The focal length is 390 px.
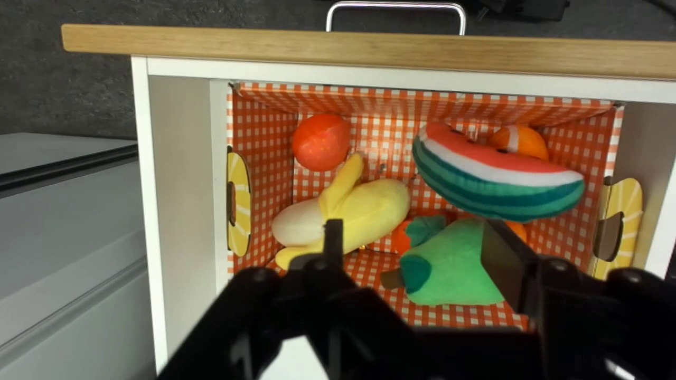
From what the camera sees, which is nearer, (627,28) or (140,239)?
(140,239)

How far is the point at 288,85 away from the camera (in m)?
0.279

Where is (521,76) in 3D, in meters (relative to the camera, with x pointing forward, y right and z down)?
(0.242, 0.113, -0.071)

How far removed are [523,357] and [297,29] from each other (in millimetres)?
1104

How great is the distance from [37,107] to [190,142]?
129.4 cm

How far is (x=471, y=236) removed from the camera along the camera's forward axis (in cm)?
28.5

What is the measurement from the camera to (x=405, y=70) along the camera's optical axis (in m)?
0.255

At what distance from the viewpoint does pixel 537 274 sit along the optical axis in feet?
0.388

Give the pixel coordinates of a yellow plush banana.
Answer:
(374,210)

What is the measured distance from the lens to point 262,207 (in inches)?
13.50

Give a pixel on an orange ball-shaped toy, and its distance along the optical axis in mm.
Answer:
[533, 142], 304 mm

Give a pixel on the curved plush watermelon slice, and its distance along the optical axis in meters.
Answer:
(490, 177), 0.264 meters

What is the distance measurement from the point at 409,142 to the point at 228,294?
28.3 centimetres

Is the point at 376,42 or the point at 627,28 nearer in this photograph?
the point at 376,42

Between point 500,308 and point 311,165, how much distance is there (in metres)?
0.196

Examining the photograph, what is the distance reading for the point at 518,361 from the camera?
8.6 cm

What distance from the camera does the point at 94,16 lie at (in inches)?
46.57

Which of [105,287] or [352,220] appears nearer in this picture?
[352,220]

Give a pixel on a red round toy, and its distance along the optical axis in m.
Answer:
[320, 142], 0.327 m

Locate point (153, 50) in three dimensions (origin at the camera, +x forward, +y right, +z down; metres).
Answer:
(0.265, -0.127, -0.096)

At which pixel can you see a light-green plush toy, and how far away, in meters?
(449,269), 0.277 meters

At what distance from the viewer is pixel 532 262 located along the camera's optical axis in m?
0.127
